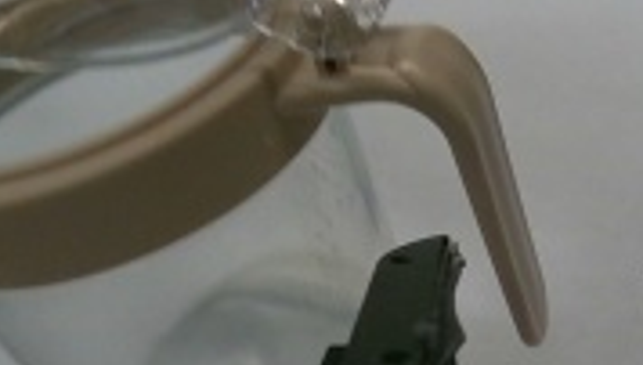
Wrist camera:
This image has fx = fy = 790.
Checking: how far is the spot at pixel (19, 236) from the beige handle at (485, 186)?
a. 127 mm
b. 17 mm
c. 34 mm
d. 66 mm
d. 66 mm
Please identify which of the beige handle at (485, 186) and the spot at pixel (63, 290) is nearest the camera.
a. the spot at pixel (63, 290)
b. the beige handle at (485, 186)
b. the beige handle at (485, 186)
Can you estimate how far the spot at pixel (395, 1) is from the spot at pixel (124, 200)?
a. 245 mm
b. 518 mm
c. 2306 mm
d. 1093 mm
a. 245 mm
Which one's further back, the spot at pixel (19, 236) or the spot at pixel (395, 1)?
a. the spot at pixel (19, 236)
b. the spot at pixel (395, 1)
b. the spot at pixel (395, 1)
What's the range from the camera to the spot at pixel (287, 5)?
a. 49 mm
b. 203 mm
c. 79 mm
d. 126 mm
d. 126 mm
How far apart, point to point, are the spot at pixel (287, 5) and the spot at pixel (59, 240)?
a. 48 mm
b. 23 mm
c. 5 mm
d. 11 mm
a. 48 mm
